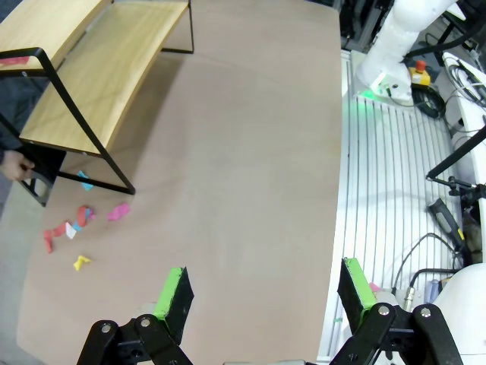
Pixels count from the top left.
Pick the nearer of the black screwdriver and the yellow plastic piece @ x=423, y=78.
the black screwdriver
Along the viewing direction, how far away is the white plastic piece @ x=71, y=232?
0.464 m
